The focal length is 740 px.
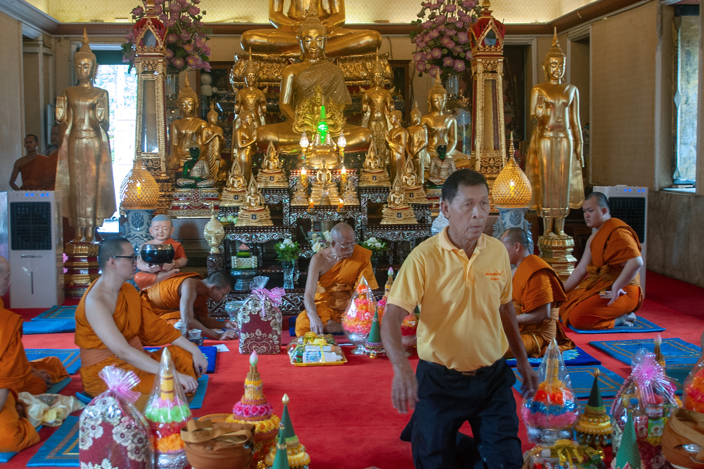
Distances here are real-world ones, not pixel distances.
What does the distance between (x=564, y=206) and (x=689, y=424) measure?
4.55 meters

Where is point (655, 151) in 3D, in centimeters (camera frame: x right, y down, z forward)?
(341, -94, 856)

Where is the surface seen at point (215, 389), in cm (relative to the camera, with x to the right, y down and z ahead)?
(-81, 91, 437)

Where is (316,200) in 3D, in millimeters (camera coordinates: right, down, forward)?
(-336, -316, 6873)

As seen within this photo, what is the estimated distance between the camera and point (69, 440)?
3.53 m

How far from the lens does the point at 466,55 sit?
27.5ft

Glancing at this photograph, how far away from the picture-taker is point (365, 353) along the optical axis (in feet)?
16.8

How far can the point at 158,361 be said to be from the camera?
389 centimetres

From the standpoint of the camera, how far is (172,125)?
772 cm

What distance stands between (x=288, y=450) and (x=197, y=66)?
580 cm

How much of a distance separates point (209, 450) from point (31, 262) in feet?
14.6

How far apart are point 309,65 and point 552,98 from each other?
2.67 m

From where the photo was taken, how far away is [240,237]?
21.6 ft

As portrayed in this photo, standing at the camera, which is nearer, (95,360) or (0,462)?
(0,462)

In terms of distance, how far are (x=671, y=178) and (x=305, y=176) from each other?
4359mm

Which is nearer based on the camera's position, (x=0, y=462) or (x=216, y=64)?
(x=0, y=462)

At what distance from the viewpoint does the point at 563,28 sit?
11.0 meters

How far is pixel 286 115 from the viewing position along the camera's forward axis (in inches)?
331

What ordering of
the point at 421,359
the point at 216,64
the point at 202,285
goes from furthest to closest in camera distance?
the point at 216,64
the point at 202,285
the point at 421,359

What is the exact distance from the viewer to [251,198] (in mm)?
6742

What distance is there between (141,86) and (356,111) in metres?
2.93

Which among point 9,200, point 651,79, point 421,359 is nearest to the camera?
point 421,359
